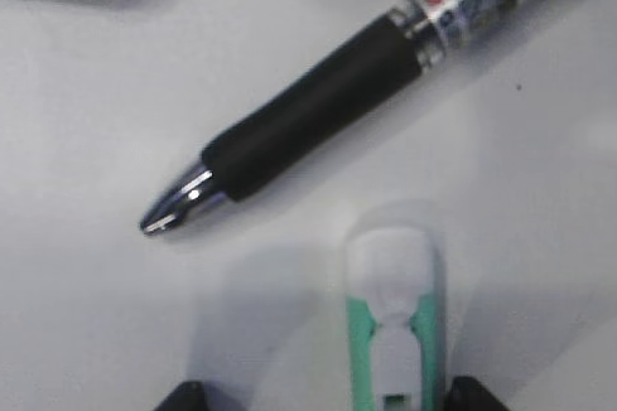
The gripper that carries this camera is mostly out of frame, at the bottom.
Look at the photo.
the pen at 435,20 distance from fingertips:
71 mm
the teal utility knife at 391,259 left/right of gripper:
right
